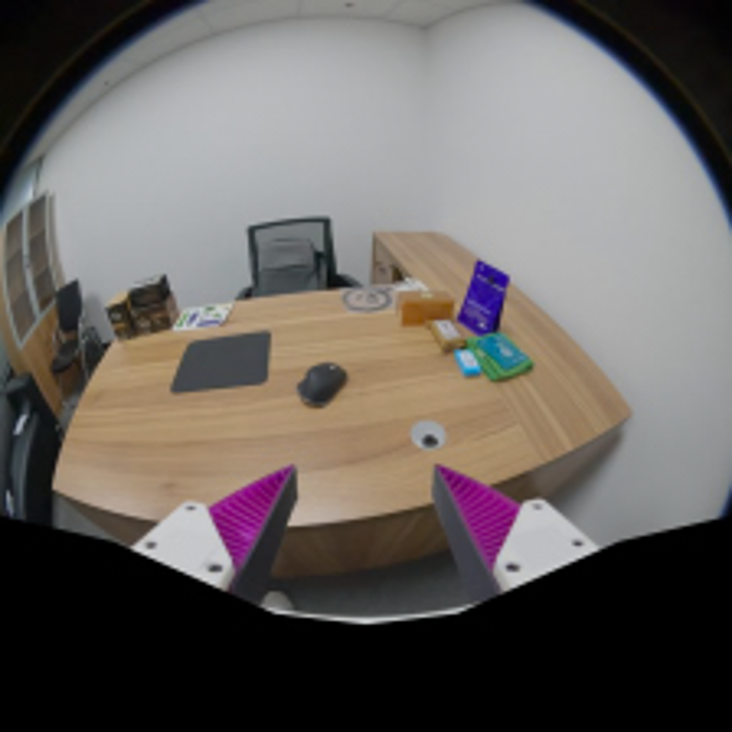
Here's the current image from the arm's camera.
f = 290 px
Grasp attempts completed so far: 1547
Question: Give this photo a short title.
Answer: Gripper facing an office desk

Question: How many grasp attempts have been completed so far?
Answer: So far, 1547 grasp attempts have been completed.

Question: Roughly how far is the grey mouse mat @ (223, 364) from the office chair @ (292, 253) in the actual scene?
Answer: 75.7 centimetres

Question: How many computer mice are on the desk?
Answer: There is one computer mouse on the desk.

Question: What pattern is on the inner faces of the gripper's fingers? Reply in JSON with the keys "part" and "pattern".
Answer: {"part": "gripper fingers", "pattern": "ridged stripes"}

